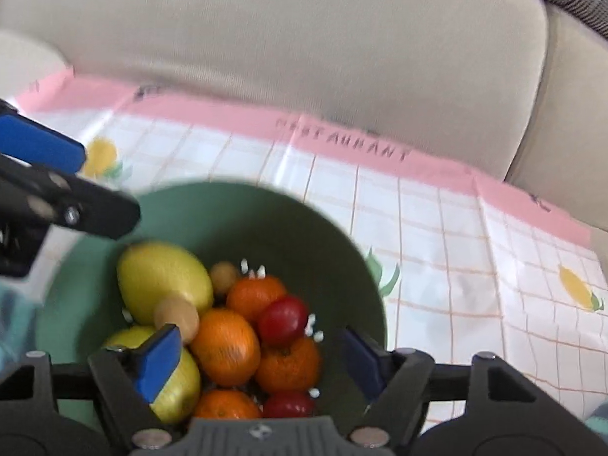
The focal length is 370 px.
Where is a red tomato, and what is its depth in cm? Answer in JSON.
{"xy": [283, 320], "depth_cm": 21.6}
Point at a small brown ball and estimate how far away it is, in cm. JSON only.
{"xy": [177, 314], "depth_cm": 20.4}
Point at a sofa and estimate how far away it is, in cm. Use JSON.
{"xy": [268, 24], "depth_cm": 43.9}
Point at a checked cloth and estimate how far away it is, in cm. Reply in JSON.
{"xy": [456, 252], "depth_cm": 32.7}
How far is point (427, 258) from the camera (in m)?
0.32
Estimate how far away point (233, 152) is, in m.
0.39
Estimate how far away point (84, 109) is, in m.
0.44
